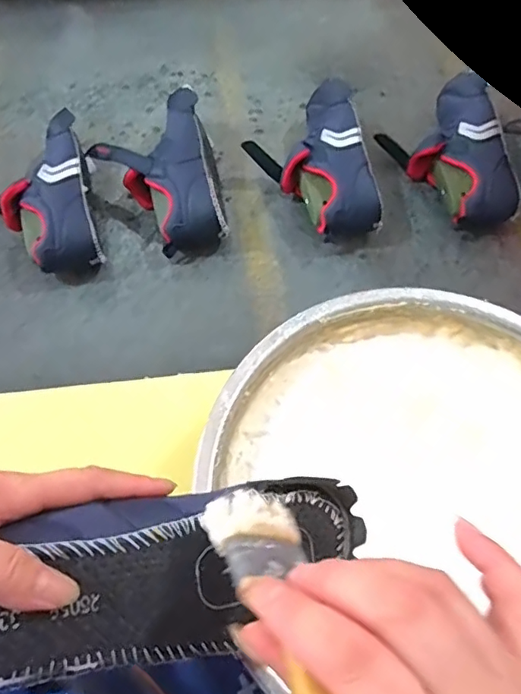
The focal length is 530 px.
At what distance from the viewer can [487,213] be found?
65.2cm

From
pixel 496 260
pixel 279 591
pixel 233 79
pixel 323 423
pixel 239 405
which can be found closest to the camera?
pixel 279 591

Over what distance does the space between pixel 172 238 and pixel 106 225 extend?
0.110 meters

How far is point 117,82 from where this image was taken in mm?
801

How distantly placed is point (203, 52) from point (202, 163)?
0.306 meters

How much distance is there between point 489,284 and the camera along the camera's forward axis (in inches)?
25.32

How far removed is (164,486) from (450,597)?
176mm

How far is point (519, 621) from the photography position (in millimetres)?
196

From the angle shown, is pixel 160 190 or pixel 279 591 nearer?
pixel 279 591

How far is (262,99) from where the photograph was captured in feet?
2.572

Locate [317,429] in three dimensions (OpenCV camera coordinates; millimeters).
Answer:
(49, 71, 461)

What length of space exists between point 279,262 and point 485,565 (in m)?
0.481

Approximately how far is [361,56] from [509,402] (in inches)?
24.86

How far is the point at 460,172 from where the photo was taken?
656mm

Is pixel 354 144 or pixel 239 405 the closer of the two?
pixel 239 405

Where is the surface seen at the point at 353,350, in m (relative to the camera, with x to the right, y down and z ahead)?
(0.083, 0.003, 0.476)

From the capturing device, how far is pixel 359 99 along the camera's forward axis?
2.589 feet

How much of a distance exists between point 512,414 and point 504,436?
2.1cm

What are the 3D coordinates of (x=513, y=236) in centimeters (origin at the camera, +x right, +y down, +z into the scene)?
(32.5, -14.2, 68.3)

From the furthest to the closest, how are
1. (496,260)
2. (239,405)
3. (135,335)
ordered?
(496,260)
(135,335)
(239,405)

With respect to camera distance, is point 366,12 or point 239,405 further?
point 366,12

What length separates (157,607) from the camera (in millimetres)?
260

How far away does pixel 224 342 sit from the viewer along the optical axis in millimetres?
592
